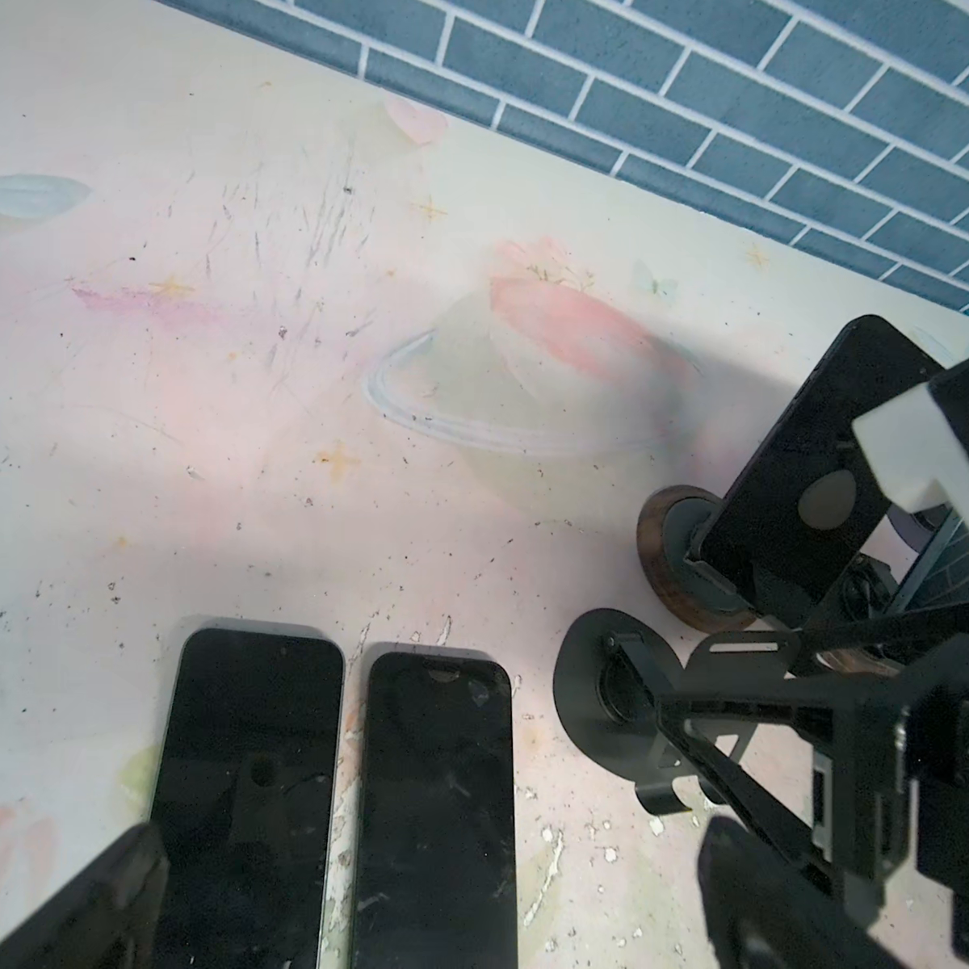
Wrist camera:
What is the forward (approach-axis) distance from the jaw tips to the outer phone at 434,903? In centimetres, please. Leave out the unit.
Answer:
7.9
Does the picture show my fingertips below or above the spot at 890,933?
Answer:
above
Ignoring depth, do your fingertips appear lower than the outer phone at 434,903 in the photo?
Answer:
no
